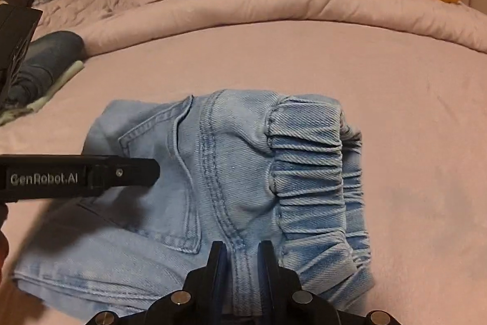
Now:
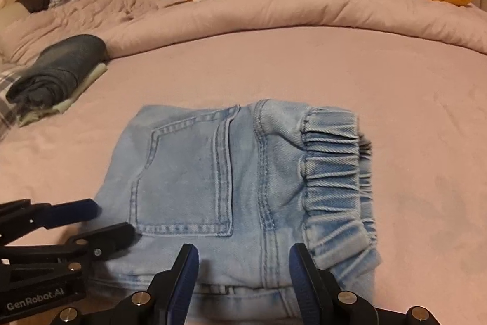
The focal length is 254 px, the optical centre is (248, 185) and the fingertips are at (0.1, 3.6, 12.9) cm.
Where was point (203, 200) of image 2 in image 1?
[169, 211]
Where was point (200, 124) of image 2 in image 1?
[159, 126]
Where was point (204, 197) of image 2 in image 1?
[169, 207]
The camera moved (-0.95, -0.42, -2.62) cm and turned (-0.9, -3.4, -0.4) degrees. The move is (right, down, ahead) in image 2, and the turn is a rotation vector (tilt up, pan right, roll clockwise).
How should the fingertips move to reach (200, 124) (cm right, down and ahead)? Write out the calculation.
Same point in image 1: (159, 126)
Lens distortion: too large to triangulate
Depth by eye ≈ 18.0 cm
Right of the camera = (x - centre x) × depth / focal length = (200 - 248) × 18.0 / 254 = -3.4 cm
Down from the camera = (y - centre y) × depth / focal length = (124 - 185) × 18.0 / 254 = -4.3 cm
Offset = (right, down, depth) - fingertips = (-3.4, -4.3, 18.0) - (0.1, 3.6, 12.9) = (-3.5, -7.9, 5.1) cm
Between the fingers? no
